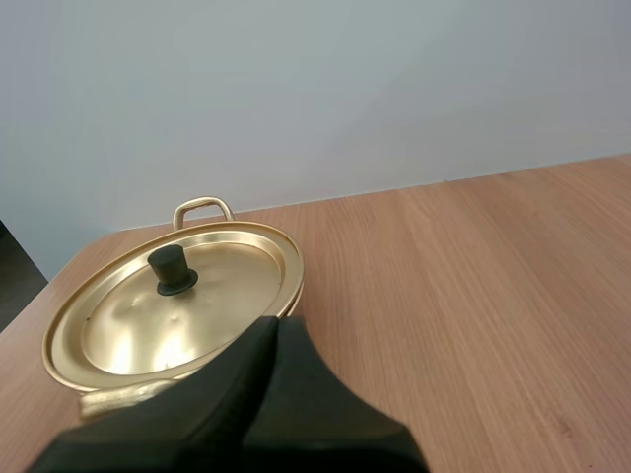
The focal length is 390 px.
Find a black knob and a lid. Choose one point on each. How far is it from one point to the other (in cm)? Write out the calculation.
Black knob: pixel (168, 261), depth ≈ 24.5 cm
Lid: pixel (161, 310), depth ≈ 24.1 cm
Difference across the image ≈ 3.1 cm
Depth difference = 24.5 − 24.1 = 0.4 cm
Distance = √(difference across the image² + depth difference²) = √(3.1² + 0.4²) = 3.1 cm
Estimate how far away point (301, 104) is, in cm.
43.5
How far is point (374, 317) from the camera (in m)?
0.31
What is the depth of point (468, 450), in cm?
20.9
